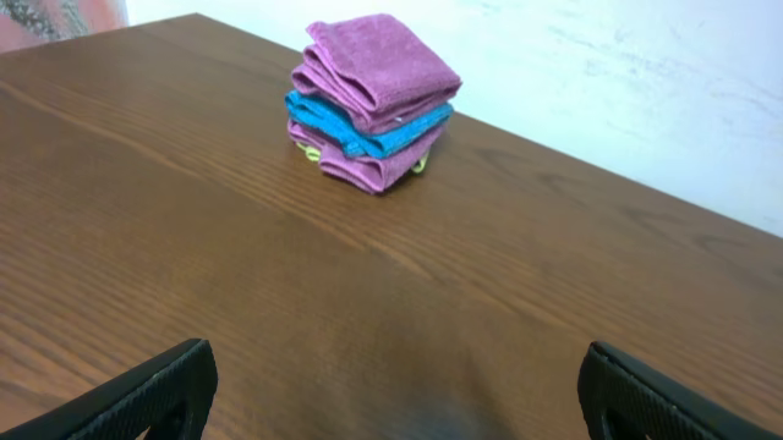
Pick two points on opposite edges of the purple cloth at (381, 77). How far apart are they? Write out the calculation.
Physical size ≈ 13.5 cm
Edge pixels: (307, 28), (429, 109)
Apparent size = √((429 - 307)² + (109 - 28)²) = 146 px
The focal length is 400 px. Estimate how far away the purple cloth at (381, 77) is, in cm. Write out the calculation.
Depth = focal length × physical size / apparent size = 400 × 13.5 / 146 = 37.0 cm
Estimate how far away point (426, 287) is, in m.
0.32
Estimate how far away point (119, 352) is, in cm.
22.7
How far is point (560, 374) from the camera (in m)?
0.29
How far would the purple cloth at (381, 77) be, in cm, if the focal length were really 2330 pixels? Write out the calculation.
Depth = focal length × physical size / apparent size = 2330 × 13.5 / 146 = 215.4 cm
